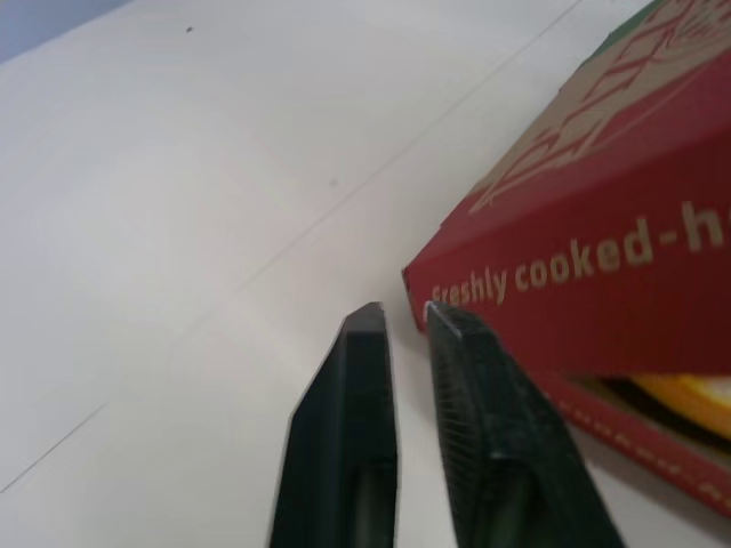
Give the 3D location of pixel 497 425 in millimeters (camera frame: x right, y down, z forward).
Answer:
(18, 21, 62)

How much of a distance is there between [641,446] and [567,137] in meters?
0.117

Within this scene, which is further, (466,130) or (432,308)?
(466,130)

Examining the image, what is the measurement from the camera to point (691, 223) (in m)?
0.088

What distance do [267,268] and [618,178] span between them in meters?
0.190

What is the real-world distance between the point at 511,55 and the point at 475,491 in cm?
36.1

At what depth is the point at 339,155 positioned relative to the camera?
29.9 centimetres

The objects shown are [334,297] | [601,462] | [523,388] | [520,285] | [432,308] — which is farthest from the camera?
[334,297]

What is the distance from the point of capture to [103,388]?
0.723 feet

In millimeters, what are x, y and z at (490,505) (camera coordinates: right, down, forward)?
(17, 32, 62)

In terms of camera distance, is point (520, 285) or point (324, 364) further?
point (520, 285)

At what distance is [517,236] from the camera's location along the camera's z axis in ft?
0.422

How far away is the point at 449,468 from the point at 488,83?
317 millimetres

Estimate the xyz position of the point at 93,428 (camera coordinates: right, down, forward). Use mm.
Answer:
(-128, 72, 209)

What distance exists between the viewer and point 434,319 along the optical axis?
9.2cm

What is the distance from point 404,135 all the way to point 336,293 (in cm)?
13.1

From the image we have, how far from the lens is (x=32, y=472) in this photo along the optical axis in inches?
7.90

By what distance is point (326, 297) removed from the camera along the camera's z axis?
0.773 feet

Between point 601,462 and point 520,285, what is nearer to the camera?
point 520,285

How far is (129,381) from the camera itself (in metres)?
0.220

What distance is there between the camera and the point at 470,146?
29.1cm

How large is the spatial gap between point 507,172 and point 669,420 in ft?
0.340

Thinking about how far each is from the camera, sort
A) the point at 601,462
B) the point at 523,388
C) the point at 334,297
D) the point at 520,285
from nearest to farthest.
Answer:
1. the point at 523,388
2. the point at 520,285
3. the point at 601,462
4. the point at 334,297
